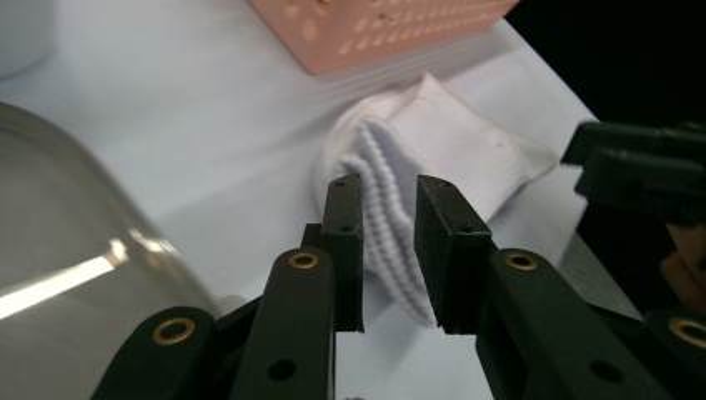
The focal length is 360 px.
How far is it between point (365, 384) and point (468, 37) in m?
0.313

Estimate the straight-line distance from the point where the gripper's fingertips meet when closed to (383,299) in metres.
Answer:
0.053

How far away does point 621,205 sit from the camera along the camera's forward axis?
0.146 m

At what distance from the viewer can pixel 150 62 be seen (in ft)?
0.495

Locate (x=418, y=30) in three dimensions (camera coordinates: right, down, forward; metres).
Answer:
(0.044, -0.110, 0.235)

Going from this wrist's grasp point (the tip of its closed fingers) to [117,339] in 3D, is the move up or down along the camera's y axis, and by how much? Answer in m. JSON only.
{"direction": "down", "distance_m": 0.032}

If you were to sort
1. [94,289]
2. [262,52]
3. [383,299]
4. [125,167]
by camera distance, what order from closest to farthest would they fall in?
[94,289], [125,167], [383,299], [262,52]

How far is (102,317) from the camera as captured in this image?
10.0cm

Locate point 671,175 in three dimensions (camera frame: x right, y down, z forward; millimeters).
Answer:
(124, -9, 138)

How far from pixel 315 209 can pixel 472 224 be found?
3.59 inches

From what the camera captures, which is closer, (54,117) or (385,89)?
(54,117)

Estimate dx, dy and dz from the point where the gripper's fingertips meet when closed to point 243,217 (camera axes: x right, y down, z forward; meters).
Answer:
(-0.052, 0.000, 0.026)

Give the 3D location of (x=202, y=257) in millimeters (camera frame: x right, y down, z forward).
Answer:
(-51, 20, 123)

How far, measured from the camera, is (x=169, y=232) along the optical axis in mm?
122

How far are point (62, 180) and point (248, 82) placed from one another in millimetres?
89

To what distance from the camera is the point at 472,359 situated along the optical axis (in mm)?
159

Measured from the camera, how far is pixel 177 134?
14.1cm

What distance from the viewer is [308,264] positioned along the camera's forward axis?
0.070 m

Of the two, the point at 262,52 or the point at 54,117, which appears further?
the point at 262,52

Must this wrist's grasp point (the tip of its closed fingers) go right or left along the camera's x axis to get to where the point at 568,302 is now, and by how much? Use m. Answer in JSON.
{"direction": "right", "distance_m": 0.024}

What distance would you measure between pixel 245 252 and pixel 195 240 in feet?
0.058

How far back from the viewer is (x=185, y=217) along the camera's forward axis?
12.7 cm

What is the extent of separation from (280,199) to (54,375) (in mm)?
87

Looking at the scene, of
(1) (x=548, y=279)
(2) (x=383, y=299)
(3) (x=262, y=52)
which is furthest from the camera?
(3) (x=262, y=52)

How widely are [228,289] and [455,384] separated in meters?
0.100

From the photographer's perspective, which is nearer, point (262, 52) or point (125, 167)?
point (125, 167)

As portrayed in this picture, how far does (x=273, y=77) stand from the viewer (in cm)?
18.3
